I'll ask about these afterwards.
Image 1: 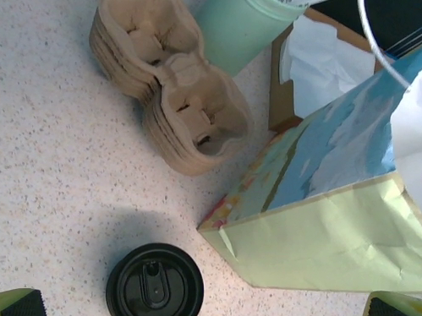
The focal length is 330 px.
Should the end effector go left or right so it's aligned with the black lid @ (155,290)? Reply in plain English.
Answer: My answer: left.
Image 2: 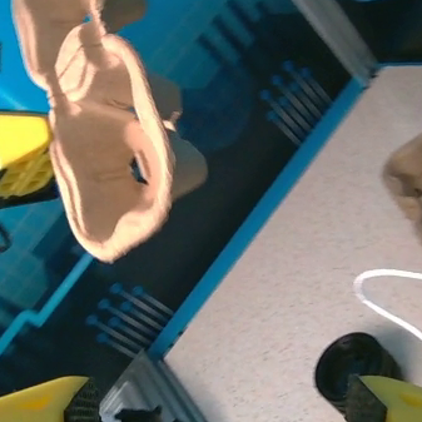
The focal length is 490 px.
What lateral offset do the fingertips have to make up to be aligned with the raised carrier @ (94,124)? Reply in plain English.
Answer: Around 3 inches left.
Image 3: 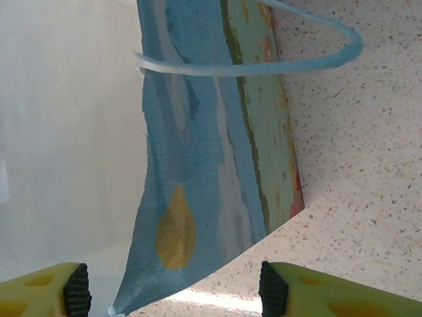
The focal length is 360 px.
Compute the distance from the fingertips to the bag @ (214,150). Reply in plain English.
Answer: Estimated at 3 inches.
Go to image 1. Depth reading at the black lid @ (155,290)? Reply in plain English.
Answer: Approximately 13 inches.
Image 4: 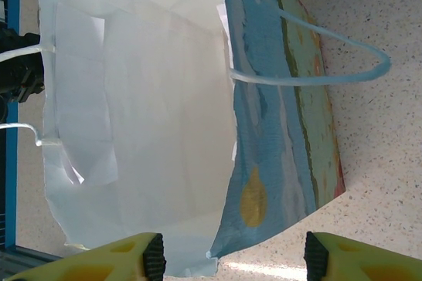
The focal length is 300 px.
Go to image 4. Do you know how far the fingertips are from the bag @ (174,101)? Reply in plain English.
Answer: Approximately 9 inches.
